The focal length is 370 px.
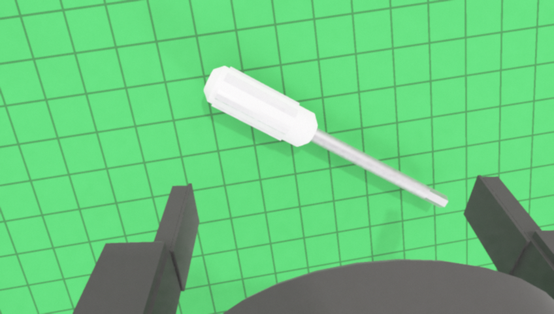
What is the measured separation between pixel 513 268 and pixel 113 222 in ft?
0.470

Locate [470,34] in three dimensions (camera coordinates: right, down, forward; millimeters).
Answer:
(78, -49, 148)

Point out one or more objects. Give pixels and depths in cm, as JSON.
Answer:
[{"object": "screwdriver", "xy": [296, 125], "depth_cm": 13.6}]

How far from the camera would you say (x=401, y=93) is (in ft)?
0.498

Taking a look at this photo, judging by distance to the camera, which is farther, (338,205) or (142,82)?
(338,205)

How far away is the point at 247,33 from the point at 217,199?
68 millimetres

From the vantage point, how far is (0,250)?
0.154 meters

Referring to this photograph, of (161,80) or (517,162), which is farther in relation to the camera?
(517,162)

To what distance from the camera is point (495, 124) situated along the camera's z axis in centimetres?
15.9

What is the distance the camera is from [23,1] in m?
0.131

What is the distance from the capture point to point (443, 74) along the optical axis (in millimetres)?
151

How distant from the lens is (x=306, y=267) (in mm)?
168

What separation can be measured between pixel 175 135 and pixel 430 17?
0.111 metres

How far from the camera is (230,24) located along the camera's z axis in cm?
13.9

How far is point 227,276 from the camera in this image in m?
0.166

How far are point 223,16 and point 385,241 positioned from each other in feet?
0.390

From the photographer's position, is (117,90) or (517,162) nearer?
(117,90)

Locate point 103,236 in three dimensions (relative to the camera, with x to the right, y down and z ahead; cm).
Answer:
(-7.3, 3.4, 15.6)
